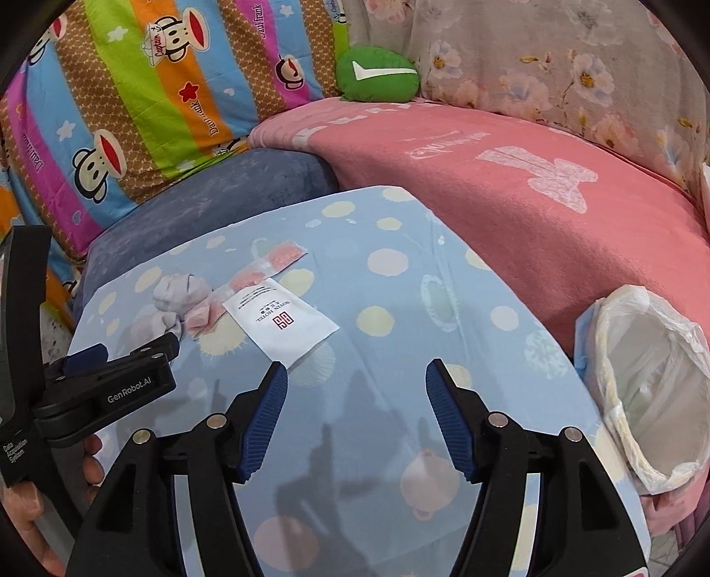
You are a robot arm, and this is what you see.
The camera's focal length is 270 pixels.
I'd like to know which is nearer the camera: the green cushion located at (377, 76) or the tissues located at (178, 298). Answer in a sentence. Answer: The nearer one is the tissues.
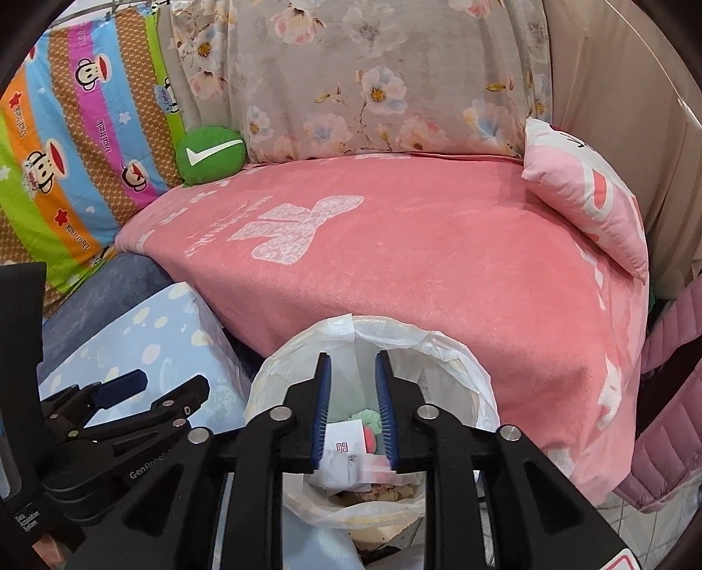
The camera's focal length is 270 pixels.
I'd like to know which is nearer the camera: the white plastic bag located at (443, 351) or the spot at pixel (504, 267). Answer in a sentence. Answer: The nearer one is the white plastic bag located at (443, 351).
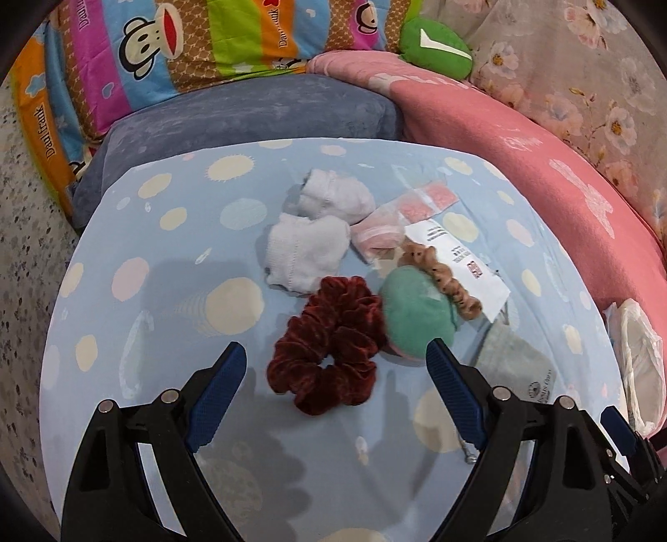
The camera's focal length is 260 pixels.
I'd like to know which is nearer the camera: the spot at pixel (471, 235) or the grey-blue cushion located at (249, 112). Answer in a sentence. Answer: The nearer one is the spot at pixel (471, 235).
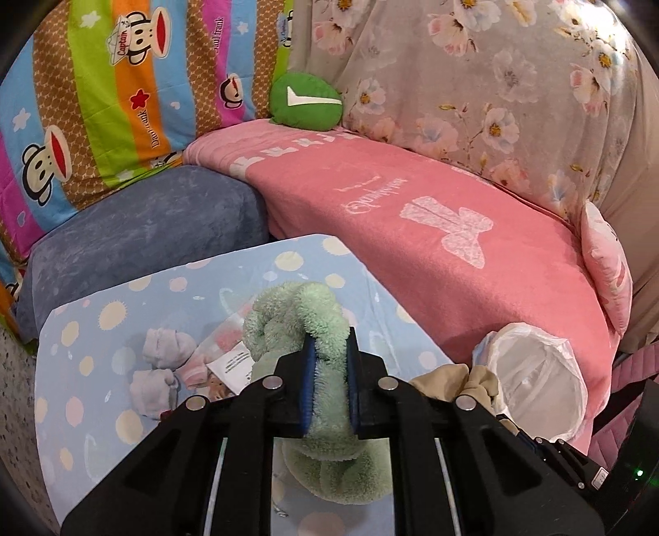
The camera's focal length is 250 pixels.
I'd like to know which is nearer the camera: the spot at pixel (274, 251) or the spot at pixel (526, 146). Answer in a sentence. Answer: The nearer one is the spot at pixel (274, 251).
